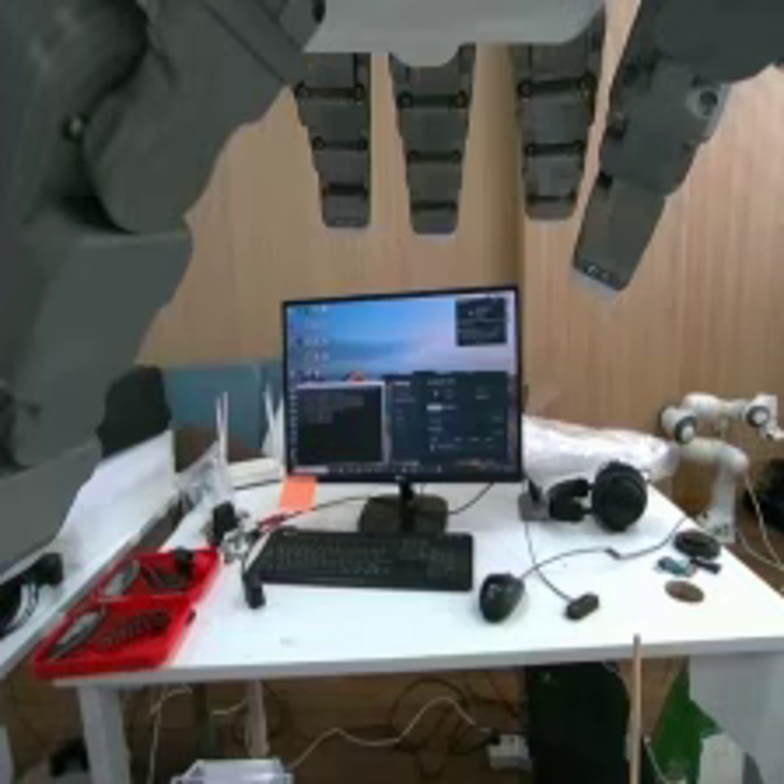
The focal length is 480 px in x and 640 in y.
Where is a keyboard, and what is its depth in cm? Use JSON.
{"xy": [288, 558], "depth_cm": 97.9}
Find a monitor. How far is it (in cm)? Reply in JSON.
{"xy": [411, 390], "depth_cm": 107.9}
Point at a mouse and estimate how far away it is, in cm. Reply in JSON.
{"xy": [498, 596], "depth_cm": 79.4}
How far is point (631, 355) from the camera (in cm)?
258.1
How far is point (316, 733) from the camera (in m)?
1.704
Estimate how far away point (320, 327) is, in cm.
111.0
